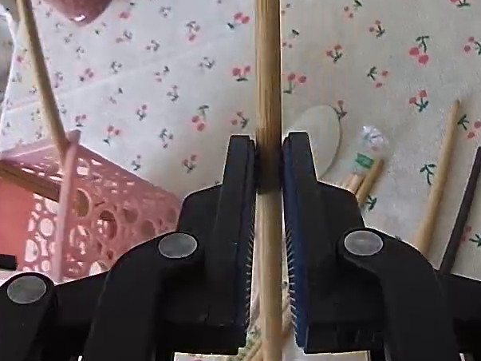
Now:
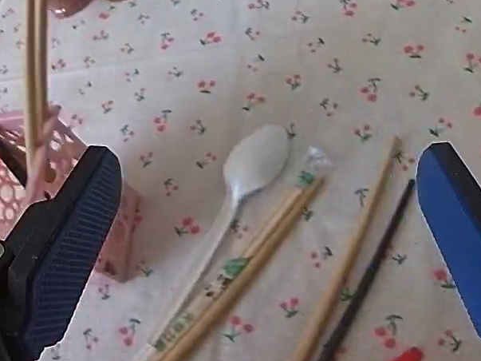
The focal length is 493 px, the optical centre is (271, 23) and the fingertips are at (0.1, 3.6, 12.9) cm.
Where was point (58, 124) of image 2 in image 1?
[80, 150]
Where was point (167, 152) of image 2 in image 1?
[210, 152]
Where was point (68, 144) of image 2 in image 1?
[96, 168]
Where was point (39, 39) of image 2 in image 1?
[43, 60]
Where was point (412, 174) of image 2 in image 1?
[480, 141]
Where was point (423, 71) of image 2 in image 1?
[475, 20]
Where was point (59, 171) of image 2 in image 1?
[91, 198]
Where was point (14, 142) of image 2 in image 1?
[44, 173]
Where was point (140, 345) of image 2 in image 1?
out of view
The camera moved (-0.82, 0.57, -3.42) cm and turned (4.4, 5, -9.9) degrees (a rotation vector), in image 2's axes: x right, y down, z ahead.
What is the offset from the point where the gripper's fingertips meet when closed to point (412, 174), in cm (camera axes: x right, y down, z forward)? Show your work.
In image 1: (480, 141)
Lens distortion: large, but it mostly cancels out here
Without the rotation = (480, 141) rotated by (-4.4, -5, 9.9) degrees = (409, 208)
Disparity in y = 208 - 174 = 34 px
Pixels from centre = 208 - 23 = 185 px
Depth = (focal length · move down - pixels from centre · move ahead) / disparity = (493 · 0.57 - 185 · (-3.42)) / 34 = (281.01 - (-632.7)) / 34 = 913.71 / 34 = 26.9 cm
Right of the camera ≈ 8.2 cm
Down from the camera ≈ 8.8 cm
Offset = (right, down, depth) - fingertips = (8.2, 8.8, 26.9) - (0.1, 3.6, 12.9) = (8.1, 5.2, 14.0) cm
Between the fingers? no
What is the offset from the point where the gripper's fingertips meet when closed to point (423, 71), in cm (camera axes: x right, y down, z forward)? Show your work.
In image 1: (475, 20)
Lens distortion: large, but it mostly cancels out here
Without the rotation = (475, 20) rotated by (-4.4, -5, 9.9) degrees = (422, 88)
Disparity in y = 88 - 71 = 17 px
Pixels from centre = 88 - 23 = 65 px
Depth = (focal length · move down - pixels from centre · move ahead) / disparity = (493 · 0.57 - 65 · (-3.42)) / 17 = (281.01 - (-222.3)) / 17 = 503.31 / 17 = 29.6 cm
Right of the camera ≈ 9.5 cm
Down from the camera ≈ 3.0 cm
Offset = (right, down, depth) - fingertips = (9.5, 3.0, 29.6) - (0.1, 3.6, 12.9) = (9.4, -0.6, 16.7) cm
Between the fingers? no
